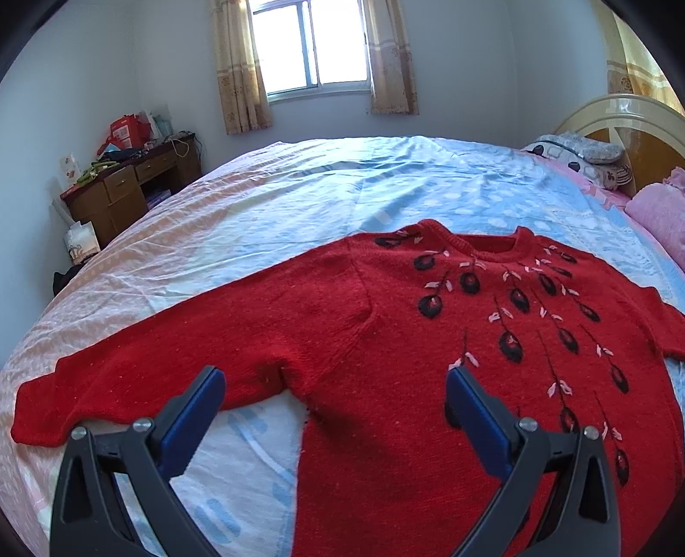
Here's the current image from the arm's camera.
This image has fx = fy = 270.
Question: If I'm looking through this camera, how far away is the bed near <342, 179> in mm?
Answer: 531

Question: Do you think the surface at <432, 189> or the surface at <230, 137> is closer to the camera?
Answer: surface at <432, 189>

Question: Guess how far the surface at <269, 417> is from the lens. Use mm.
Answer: 149

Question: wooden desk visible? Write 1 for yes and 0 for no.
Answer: 1

